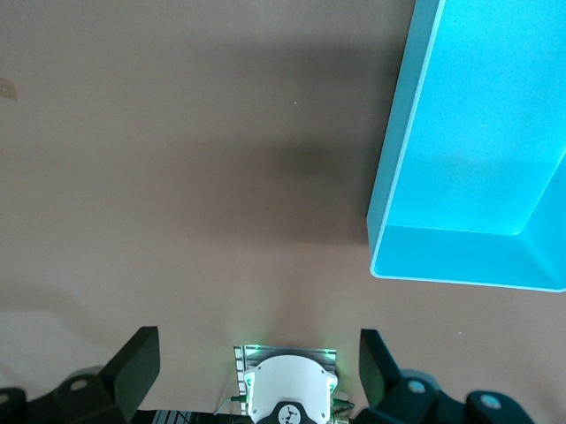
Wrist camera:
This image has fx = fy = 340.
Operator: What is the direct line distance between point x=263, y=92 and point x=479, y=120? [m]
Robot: 0.257 m.
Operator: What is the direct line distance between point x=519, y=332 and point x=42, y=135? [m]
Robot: 0.808 m.
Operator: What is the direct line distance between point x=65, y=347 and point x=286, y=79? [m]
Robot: 0.687 m.
